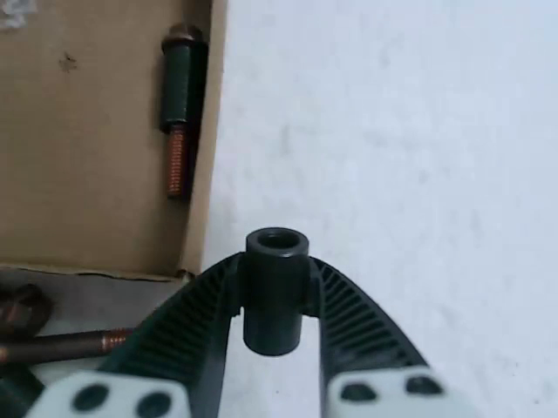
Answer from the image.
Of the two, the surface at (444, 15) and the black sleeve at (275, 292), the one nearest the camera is the black sleeve at (275, 292).
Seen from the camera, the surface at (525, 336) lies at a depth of 18.5 cm.
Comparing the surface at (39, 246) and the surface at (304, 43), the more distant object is the surface at (304, 43).
